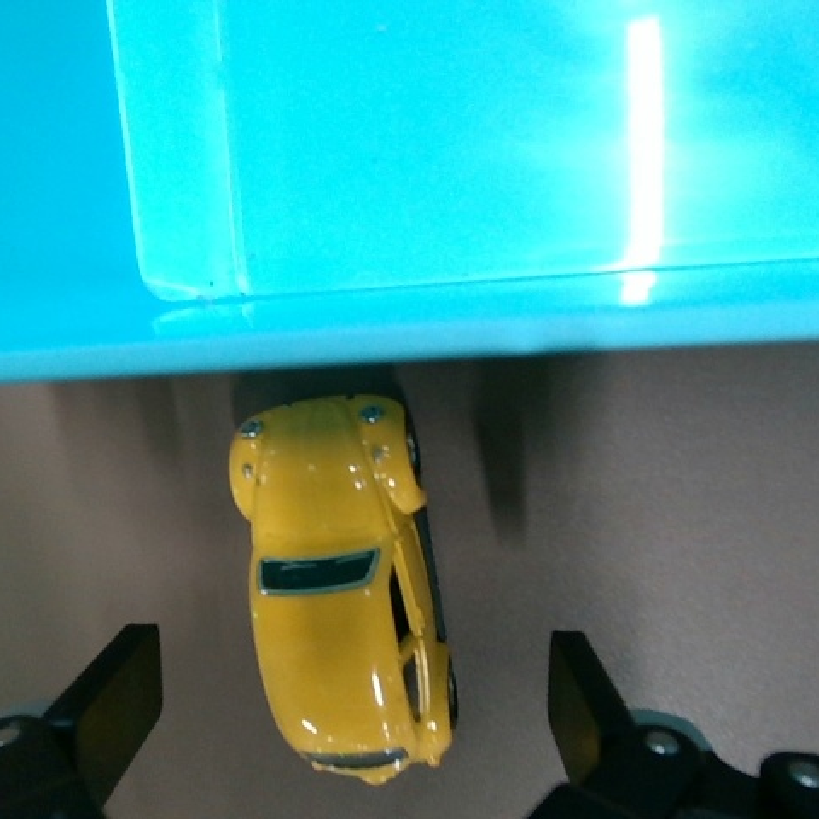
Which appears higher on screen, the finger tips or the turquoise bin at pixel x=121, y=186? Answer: the turquoise bin at pixel x=121, y=186
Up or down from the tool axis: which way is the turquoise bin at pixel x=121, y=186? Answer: up
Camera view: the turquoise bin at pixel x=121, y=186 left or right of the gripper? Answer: left
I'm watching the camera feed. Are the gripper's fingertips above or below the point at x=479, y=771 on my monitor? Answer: above
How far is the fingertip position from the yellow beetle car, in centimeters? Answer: 1.6 centimetres
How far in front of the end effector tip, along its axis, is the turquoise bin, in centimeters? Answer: 1.8 centimetres
